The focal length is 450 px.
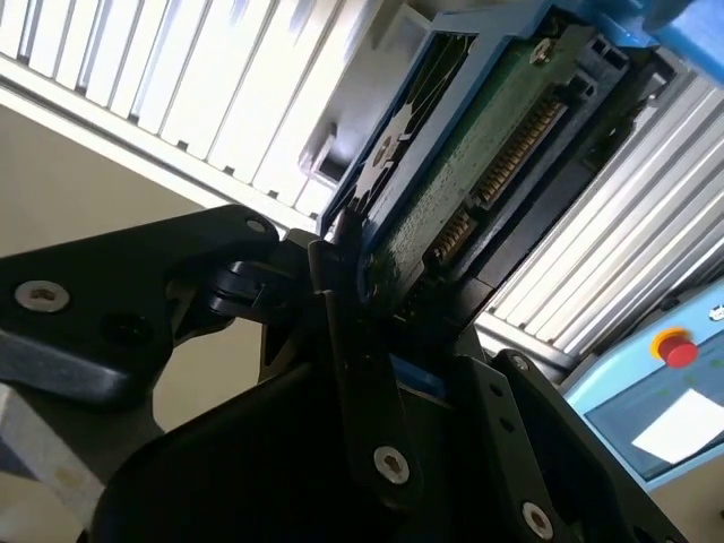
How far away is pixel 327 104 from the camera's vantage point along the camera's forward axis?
33.7cm

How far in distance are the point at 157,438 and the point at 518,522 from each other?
55 mm

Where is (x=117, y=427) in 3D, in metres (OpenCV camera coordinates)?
(-0.035, 0.023, 0.063)

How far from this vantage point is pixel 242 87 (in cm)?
33.7

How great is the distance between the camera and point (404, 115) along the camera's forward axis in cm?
16.9

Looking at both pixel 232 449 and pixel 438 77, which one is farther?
pixel 438 77

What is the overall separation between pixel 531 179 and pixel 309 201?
11.78 inches

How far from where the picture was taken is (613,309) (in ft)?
1.440

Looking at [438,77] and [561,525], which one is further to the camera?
[438,77]

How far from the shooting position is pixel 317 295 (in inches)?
4.02

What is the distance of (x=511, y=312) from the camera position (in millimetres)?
439

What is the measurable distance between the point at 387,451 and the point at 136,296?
4.9 cm

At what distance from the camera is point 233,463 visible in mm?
64

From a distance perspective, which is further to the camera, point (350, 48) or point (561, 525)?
point (350, 48)

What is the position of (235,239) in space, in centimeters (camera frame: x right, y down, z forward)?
(-2.9, -0.7, 10.3)

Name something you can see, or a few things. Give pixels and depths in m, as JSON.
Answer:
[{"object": "disk", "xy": [487, 170], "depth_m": 0.099}]

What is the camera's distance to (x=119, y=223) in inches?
15.38

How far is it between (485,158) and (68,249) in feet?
0.279
